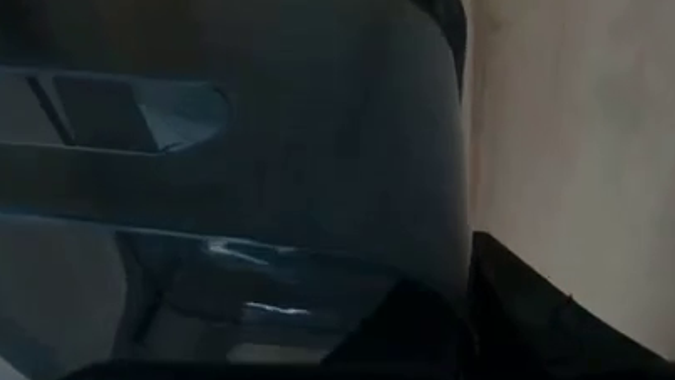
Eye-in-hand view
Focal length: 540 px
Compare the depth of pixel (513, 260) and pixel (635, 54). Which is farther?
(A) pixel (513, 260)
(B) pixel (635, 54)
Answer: (B) pixel (635, 54)
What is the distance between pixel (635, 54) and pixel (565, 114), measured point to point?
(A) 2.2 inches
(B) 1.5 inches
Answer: (B) 1.5 inches
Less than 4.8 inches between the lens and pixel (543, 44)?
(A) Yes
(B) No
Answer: (B) No
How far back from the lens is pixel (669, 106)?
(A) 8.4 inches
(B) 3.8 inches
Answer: (A) 8.4 inches
